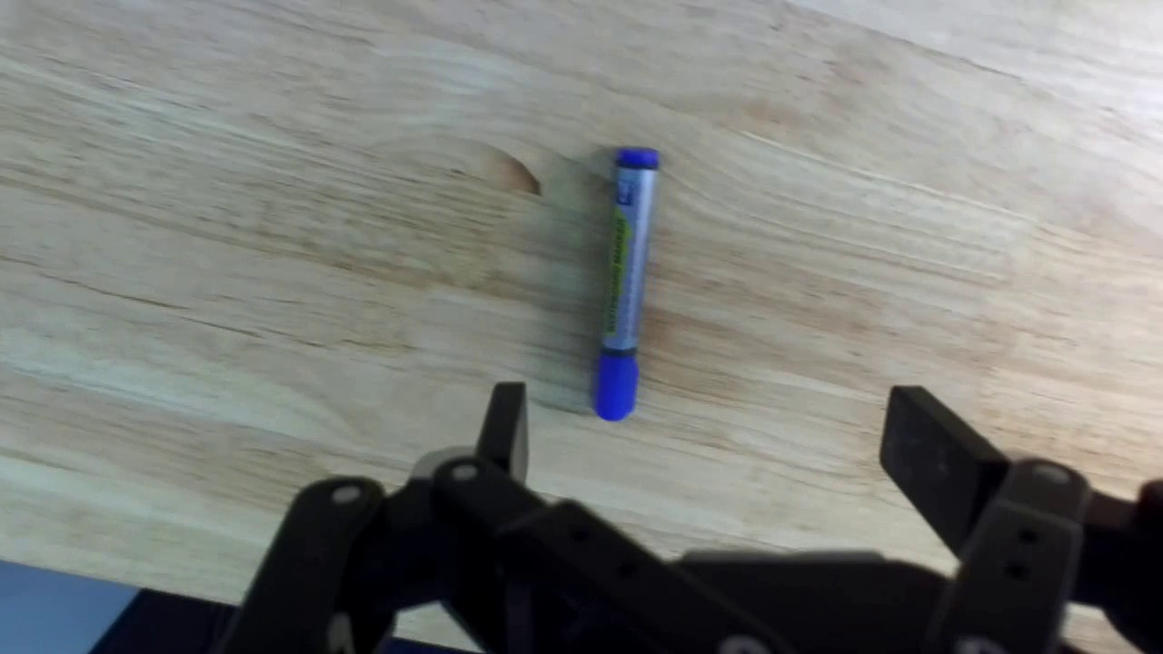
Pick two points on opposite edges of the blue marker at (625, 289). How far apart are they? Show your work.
True span ≈ 12.8 cm
Edges: (612, 419), (640, 148)
Apparent span = sqrt((640 - 612)^2 + (419 - 148)^2) = 272 px
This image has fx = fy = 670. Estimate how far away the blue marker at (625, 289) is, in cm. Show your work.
Depth = focal length * true span / apparent span = 670 * 12.8 / 272 = 31.5 cm
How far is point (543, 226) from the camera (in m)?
0.302
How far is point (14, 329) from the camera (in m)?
0.318
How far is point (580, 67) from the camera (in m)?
0.277
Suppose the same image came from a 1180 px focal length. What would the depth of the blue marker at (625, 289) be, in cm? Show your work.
Depth = focal length * true span / apparent span = 1180 * 12.8 / 272 = 55.5 cm
